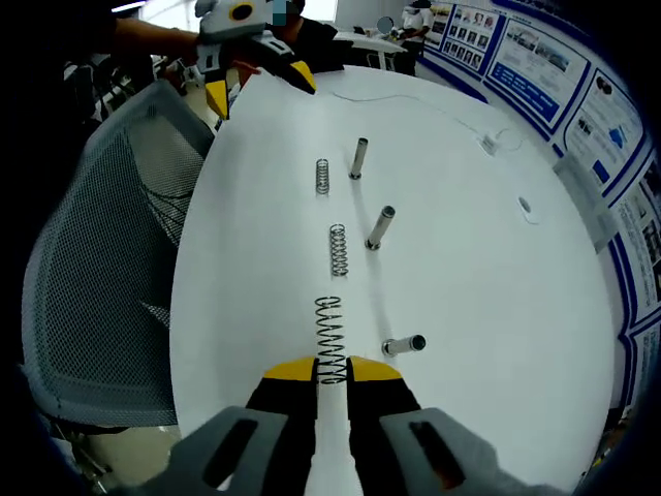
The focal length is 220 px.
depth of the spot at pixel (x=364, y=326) Approximately 191 mm.
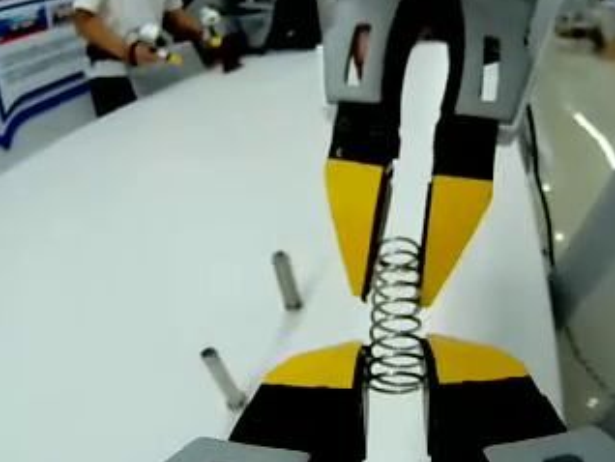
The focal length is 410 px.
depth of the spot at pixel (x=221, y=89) Approximately 1207 mm.
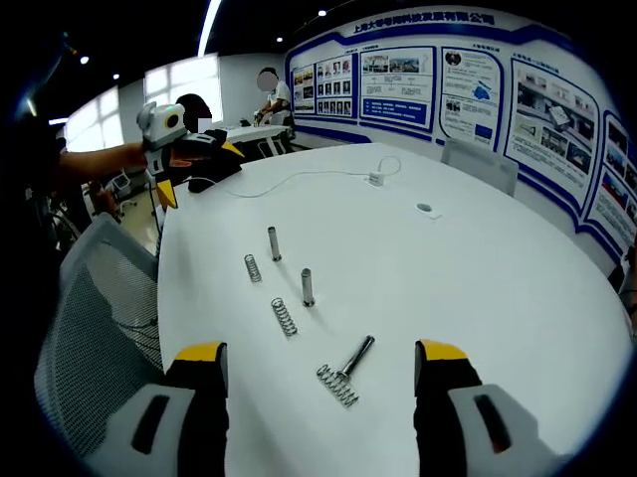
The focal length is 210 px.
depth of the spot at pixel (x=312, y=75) Approximately 2910 mm.
